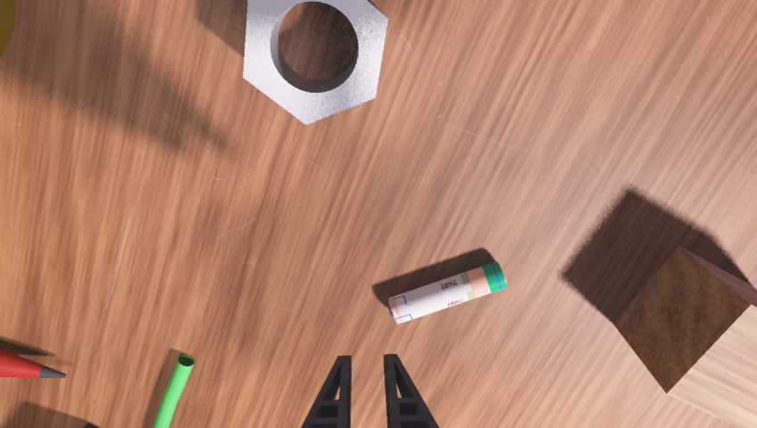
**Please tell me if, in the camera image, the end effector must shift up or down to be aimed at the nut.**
Up.

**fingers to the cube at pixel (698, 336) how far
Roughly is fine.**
12cm.

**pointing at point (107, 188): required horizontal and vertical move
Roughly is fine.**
Left: 9cm, up: 3cm.

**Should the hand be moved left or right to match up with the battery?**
Right.

